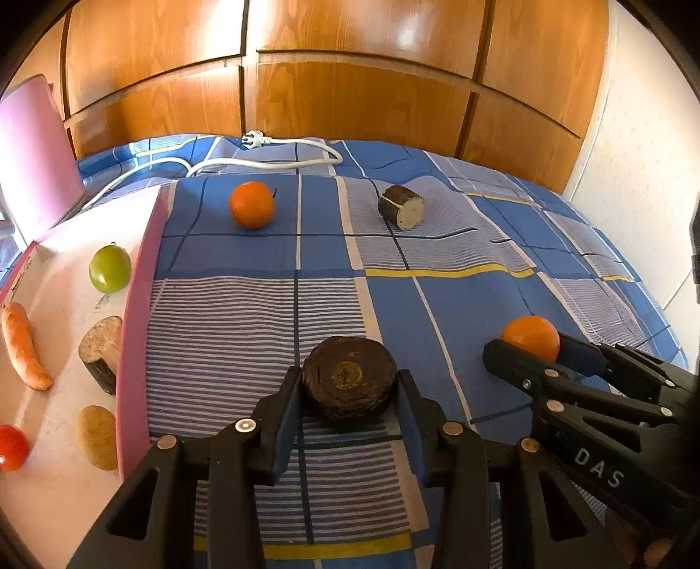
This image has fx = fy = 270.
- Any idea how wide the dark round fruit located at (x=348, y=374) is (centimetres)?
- Close to 3.7cm.
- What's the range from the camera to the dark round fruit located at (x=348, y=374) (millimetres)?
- I'd estimate 106mm.
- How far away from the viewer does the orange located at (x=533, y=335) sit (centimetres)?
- About 12.0cm.
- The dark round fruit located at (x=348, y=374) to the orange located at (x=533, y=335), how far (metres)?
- About 0.102m.
